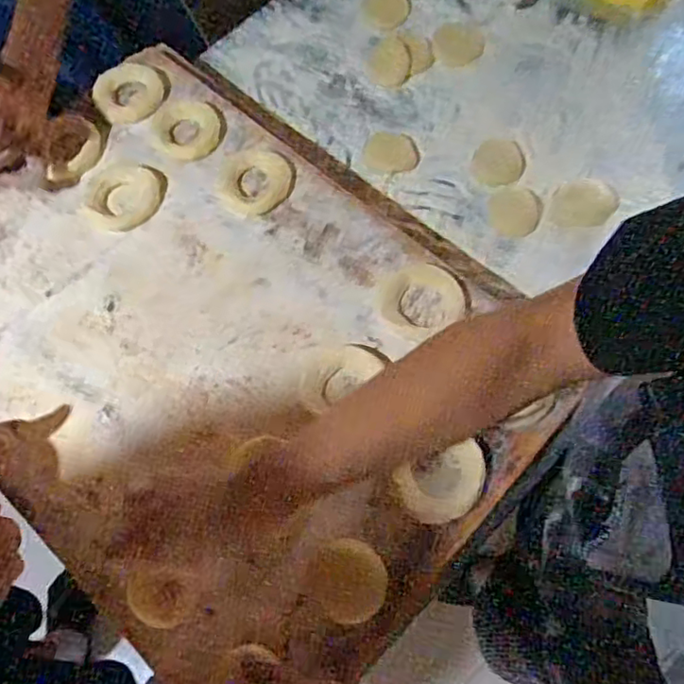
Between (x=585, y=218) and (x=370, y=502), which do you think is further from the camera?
(x=585, y=218)

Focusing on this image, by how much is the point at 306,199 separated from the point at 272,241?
0.189 feet

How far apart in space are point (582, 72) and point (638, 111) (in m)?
0.086

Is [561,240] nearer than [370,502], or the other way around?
[370,502]

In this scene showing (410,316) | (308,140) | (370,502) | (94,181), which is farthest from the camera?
(308,140)

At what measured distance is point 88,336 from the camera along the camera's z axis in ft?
1.928

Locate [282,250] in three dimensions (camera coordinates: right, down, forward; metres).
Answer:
(-0.060, -0.091, 0.608)

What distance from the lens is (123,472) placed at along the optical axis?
0.535 m

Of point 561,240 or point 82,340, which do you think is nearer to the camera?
point 82,340

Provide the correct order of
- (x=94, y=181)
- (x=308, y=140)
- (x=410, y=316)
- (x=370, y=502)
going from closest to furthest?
(x=370, y=502) → (x=410, y=316) → (x=94, y=181) → (x=308, y=140)

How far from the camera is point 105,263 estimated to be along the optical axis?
61.5 cm

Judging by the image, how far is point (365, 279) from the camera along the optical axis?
1.937ft

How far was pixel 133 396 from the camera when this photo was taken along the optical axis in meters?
0.561

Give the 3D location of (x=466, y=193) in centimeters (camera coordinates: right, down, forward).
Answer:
(14.3, -17.1, 69.9)

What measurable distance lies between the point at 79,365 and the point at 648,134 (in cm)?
67.5

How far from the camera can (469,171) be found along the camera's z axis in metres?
0.704

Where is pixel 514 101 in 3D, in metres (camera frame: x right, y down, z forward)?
(0.211, -0.294, 0.743)

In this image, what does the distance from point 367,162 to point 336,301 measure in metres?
0.223

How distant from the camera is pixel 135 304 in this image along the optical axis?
59.6 cm

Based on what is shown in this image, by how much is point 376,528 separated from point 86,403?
28.8 centimetres

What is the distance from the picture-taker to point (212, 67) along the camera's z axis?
0.765m

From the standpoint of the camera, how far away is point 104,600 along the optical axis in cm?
49.0

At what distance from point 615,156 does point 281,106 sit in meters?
0.401
